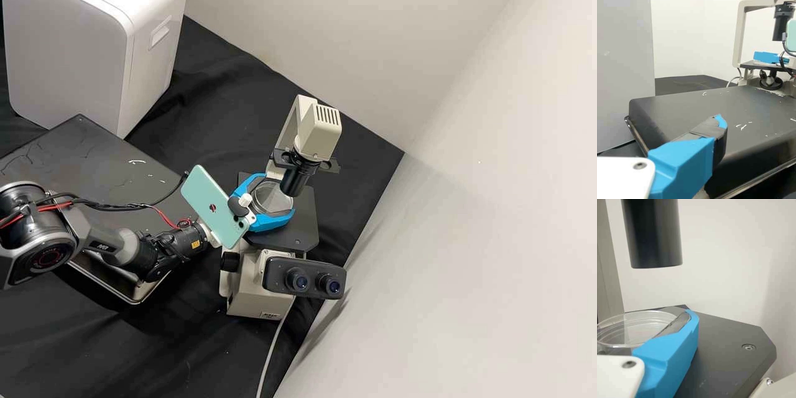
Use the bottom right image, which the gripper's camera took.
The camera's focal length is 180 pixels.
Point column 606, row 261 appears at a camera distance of twenty-four centimetres.
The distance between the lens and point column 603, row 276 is twenty-four centimetres.
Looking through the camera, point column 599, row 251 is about twenty-three centimetres away.
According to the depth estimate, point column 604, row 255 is twenty-four centimetres from the camera.
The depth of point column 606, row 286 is twenty-four centimetres.
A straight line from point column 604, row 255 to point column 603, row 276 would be three centimetres long.
